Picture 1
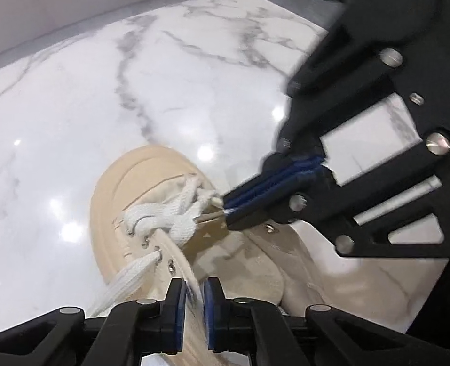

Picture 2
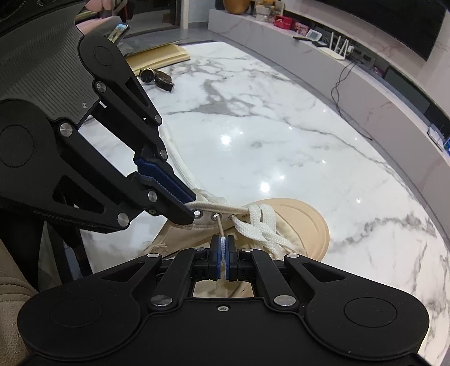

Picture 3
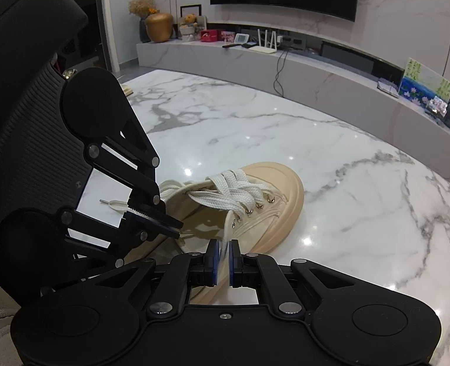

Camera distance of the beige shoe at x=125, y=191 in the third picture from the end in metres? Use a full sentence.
The beige shoe at x=125, y=191 in the third picture from the end appears at a camera distance of 0.242 m.
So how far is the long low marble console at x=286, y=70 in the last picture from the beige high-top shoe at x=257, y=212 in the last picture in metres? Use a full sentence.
The long low marble console at x=286, y=70 in the last picture and the beige high-top shoe at x=257, y=212 in the last picture are 1.471 m apart.
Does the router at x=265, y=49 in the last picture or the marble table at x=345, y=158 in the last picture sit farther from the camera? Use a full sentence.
Comparing how far the router at x=265, y=49 in the last picture and the marble table at x=345, y=158 in the last picture are from the camera, the farther is the router.
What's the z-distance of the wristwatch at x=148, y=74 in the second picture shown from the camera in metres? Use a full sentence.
The image puts the wristwatch at x=148, y=74 in the second picture shown at a depth of 0.421 m.
